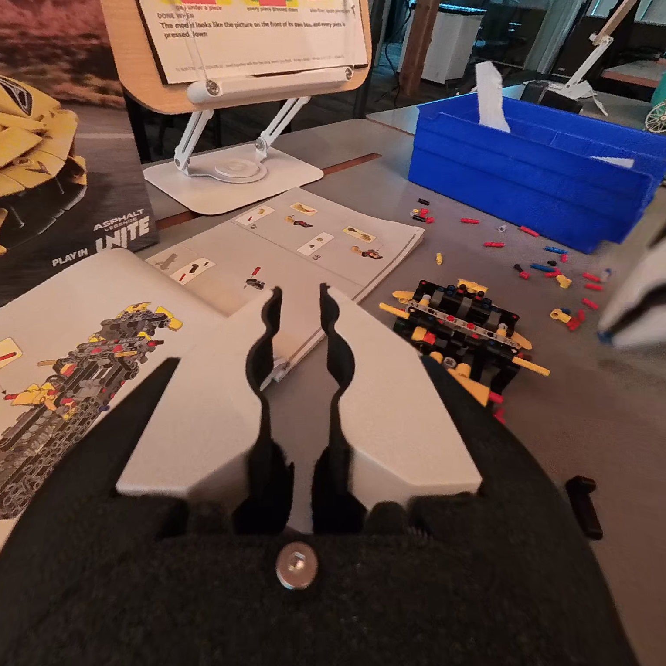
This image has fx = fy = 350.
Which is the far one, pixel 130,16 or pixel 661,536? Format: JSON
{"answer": "pixel 130,16"}

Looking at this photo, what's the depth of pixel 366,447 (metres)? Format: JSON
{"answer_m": 0.07}

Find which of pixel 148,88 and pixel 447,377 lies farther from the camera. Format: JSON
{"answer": "pixel 148,88"}

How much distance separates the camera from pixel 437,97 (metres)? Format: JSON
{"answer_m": 4.19}

